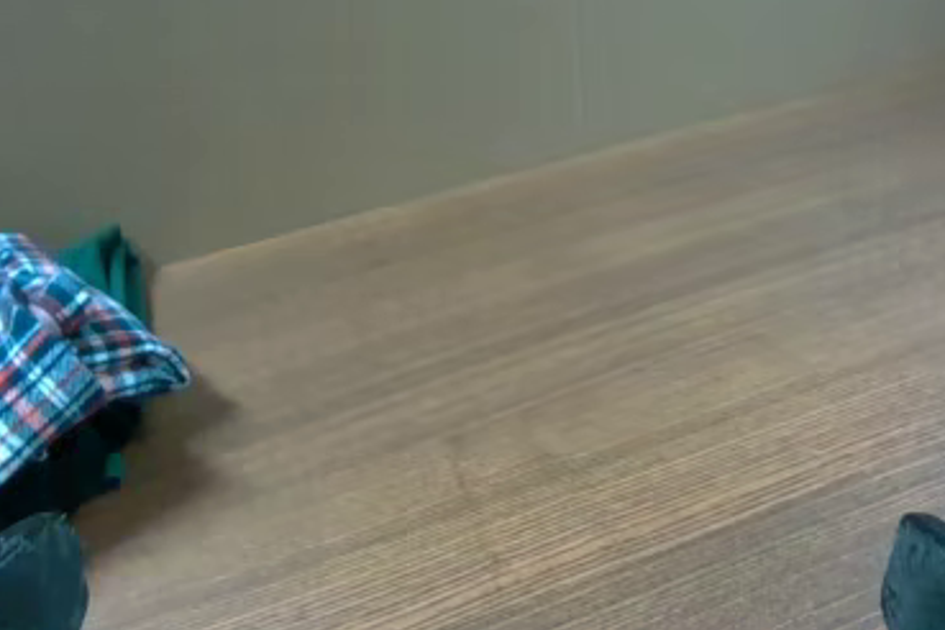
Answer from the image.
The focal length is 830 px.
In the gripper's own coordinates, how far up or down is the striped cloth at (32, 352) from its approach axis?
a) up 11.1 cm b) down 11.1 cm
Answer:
b
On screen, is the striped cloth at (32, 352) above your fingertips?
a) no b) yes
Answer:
b
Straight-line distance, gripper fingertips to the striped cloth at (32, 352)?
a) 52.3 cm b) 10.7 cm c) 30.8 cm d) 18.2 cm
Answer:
c
